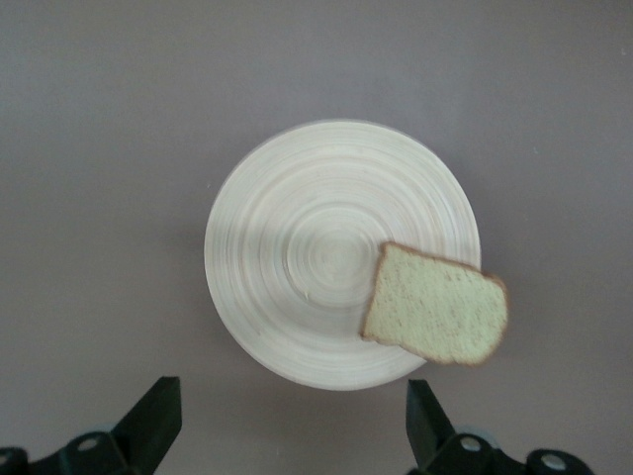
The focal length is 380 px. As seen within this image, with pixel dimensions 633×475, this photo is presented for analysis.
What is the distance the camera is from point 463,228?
41.0cm

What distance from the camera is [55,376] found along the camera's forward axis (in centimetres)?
49.5

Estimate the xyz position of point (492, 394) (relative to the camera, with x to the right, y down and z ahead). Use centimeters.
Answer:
(21.7, 19.2, 47.8)

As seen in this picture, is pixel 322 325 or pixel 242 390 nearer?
pixel 322 325

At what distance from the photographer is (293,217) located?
1.425 feet

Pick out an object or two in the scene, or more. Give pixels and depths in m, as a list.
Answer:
- bread (435, 317): 0.408 m
- plate (298, 248): 0.444 m

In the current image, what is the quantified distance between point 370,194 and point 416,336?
0.163 m

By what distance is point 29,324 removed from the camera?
0.483m

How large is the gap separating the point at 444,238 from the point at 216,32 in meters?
0.336

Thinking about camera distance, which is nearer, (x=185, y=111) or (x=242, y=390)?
(x=185, y=111)

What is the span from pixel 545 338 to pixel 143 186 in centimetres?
51.4

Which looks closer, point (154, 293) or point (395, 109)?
point (395, 109)

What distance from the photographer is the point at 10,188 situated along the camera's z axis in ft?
1.487

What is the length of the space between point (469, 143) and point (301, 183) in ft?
0.632

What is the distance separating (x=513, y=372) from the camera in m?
0.471

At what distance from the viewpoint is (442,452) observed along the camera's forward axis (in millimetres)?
102

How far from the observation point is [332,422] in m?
0.493

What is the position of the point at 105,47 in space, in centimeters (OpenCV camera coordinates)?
(-23.7, -21.4, 42.0)
